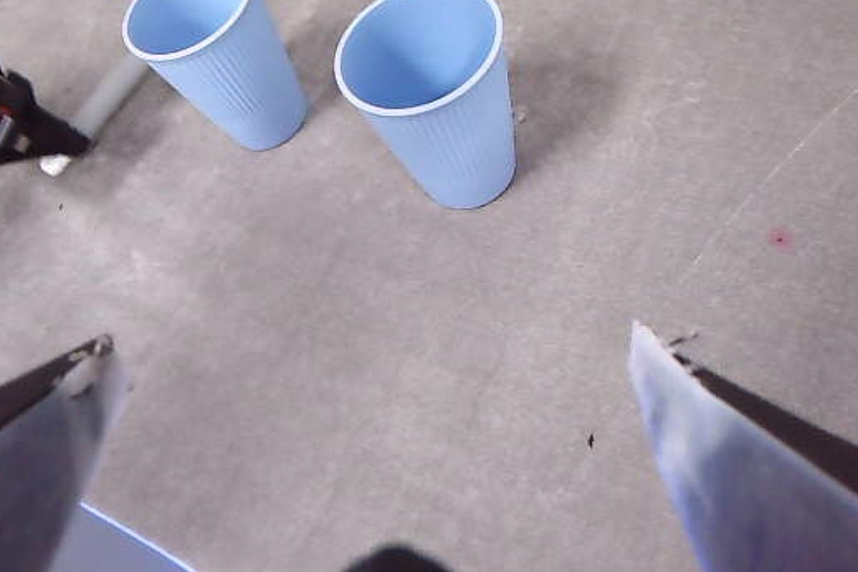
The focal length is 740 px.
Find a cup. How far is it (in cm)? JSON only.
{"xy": [197, 22], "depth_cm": 46.9}
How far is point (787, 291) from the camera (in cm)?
34.2
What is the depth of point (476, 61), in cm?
38.6
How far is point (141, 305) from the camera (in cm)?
46.5
